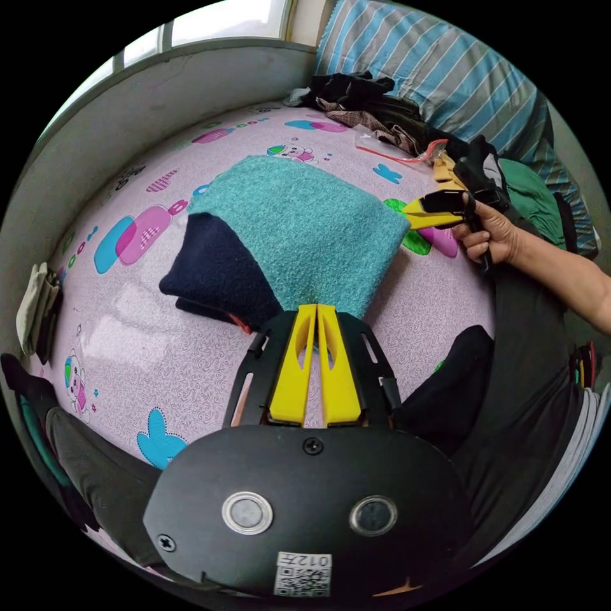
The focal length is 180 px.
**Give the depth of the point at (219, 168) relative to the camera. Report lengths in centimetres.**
Looks like 33.9 cm.

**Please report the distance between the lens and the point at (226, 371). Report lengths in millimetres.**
Maybe 211 mm.

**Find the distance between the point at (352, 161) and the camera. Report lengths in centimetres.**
39.3 cm.

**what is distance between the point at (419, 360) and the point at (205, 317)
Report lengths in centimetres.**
That's roughly 32.2 cm.

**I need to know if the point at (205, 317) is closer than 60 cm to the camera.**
Yes

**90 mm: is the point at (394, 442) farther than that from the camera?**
No

